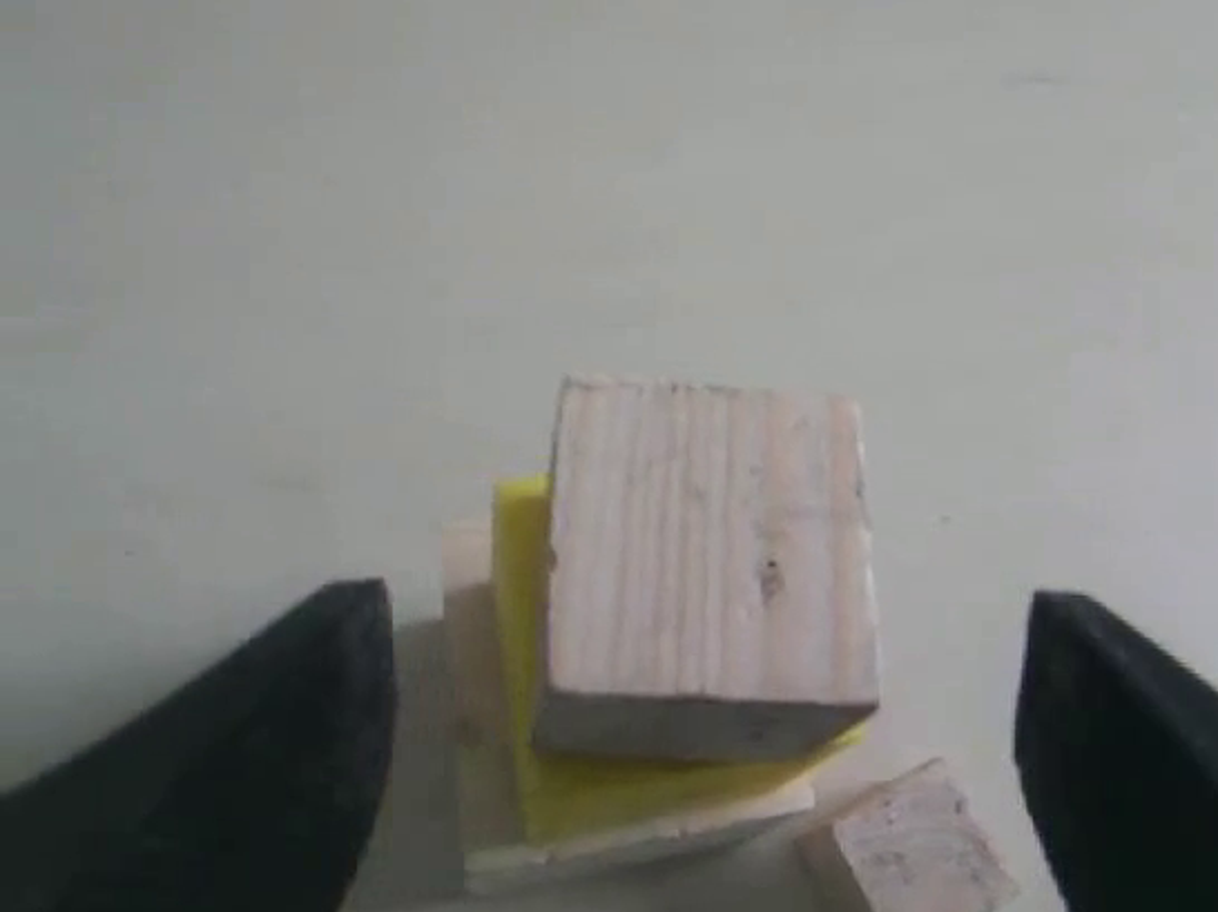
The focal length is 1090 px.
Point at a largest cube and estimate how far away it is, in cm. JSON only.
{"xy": [710, 614], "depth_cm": 16.1}
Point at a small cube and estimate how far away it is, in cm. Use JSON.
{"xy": [904, 868], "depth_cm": 29.4}
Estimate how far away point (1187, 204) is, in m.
0.48
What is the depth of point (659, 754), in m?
0.19
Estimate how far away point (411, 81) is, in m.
0.43
